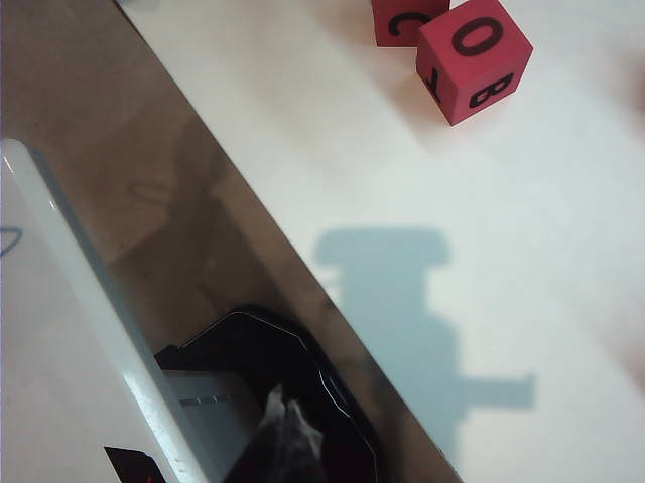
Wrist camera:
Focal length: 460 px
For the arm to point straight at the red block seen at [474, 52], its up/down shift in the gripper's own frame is 3 centimeters up.
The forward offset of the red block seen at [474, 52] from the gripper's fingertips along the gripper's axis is 24 centimeters.
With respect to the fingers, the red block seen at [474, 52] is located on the right.
